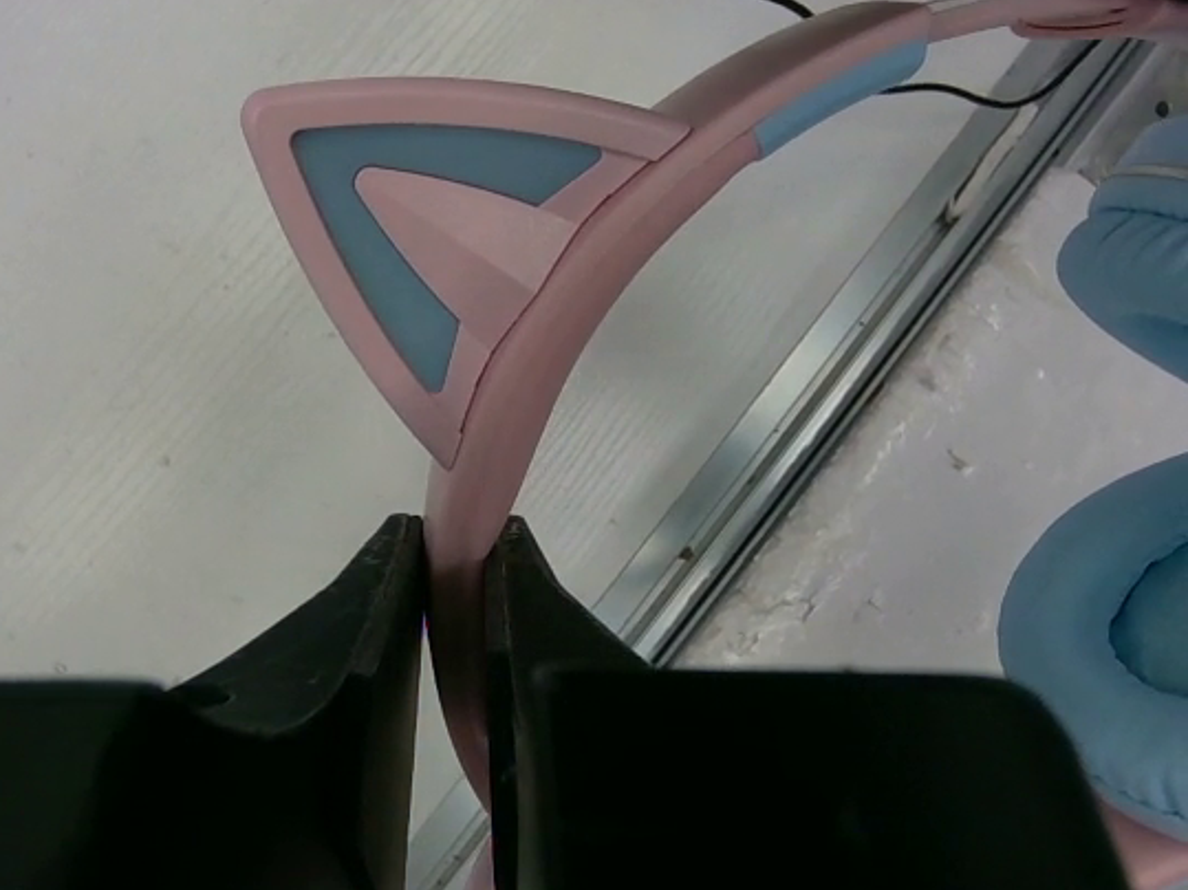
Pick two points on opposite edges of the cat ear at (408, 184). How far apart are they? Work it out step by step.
True span ≈ 4.0 cm
Edge pixels: (275, 88), (544, 281)
Span in pixels = √((544 - 275)² + (281 - 88)²) = 331 px
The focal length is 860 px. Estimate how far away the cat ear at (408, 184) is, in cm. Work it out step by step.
Depth = focal length · true span / span in pixels = 860 · 4.0 / 331 = 10.4 cm
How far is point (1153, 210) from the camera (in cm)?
14.1
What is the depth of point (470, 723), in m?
0.130
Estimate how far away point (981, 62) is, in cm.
34.3
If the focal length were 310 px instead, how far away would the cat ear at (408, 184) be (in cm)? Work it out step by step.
Depth = focal length · true span / span in pixels = 310 · 4.0 / 331 = 3.7 cm
